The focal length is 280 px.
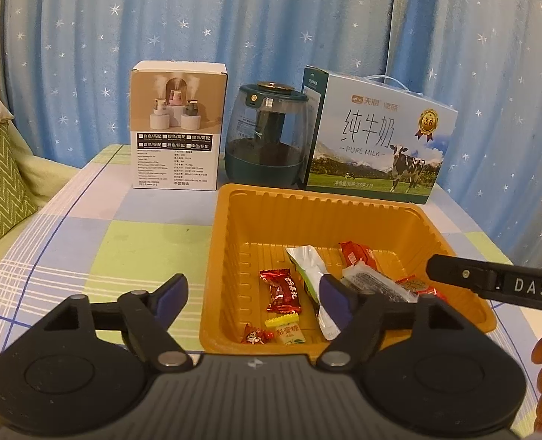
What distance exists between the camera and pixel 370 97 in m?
0.371

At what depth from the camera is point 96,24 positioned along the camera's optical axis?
0.534 m

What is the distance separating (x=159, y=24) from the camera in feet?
1.820

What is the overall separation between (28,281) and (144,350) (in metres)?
0.277

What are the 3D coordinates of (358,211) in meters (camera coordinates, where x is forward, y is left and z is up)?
(0.336, -0.109, 0.010)

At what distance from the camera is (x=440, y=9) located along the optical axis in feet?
1.323

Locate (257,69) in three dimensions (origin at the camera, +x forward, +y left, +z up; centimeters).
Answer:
(60.9, 2.9, 36.6)

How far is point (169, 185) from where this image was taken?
1.318 feet

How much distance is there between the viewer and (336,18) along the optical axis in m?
0.493

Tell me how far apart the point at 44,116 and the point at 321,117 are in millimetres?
1054

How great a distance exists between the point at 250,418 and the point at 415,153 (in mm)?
496

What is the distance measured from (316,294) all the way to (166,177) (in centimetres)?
27.5

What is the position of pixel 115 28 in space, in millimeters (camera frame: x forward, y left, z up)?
(550, 428, 536)

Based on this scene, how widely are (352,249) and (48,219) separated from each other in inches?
15.82

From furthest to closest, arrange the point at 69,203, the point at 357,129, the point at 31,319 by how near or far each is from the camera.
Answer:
the point at 357,129
the point at 69,203
the point at 31,319

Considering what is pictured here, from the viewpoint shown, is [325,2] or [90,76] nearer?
[325,2]

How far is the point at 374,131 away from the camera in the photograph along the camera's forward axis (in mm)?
404

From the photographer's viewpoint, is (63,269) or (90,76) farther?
(90,76)

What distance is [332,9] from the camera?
50.6cm

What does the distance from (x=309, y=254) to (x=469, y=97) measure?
636 mm

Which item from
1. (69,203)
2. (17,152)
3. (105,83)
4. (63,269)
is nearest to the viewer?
(63,269)

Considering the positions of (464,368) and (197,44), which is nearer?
(464,368)

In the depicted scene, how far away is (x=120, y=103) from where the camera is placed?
0.690 meters
